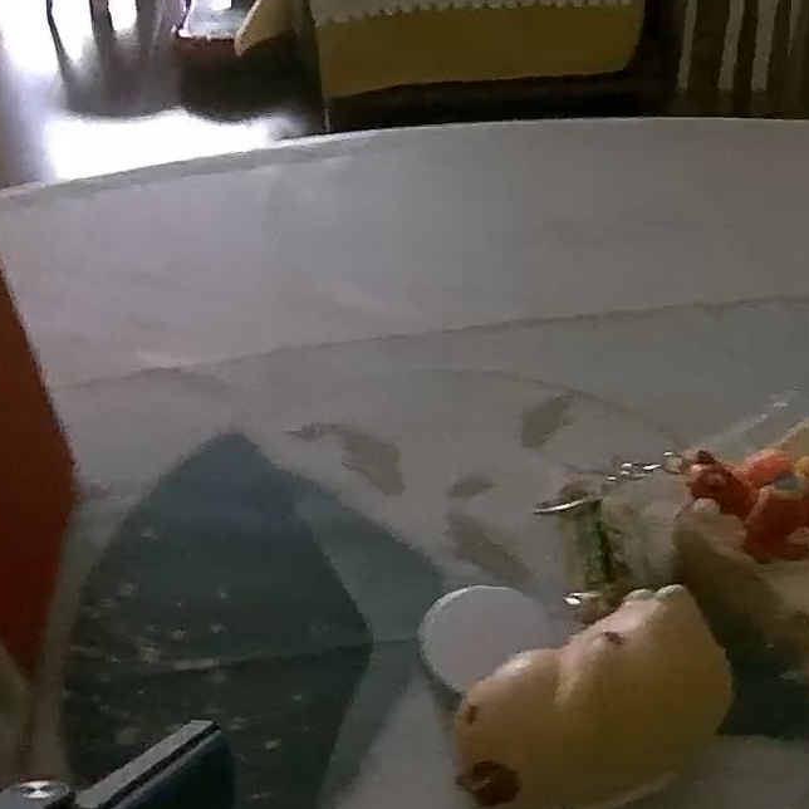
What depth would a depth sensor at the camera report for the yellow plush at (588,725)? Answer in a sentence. Along the camera's viewing axis, the yellow plush at (588,725) is 228 millimeters out.
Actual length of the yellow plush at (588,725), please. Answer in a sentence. Lengthwise, the yellow plush at (588,725) comes in at around 74 millimeters.
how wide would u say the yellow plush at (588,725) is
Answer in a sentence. A grasp on the yellow plush at (588,725) requires a jaw opening of about 45 millimeters.
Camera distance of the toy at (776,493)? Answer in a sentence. In this image, the depth of the toy at (776,493) is roughly 288 millimeters.
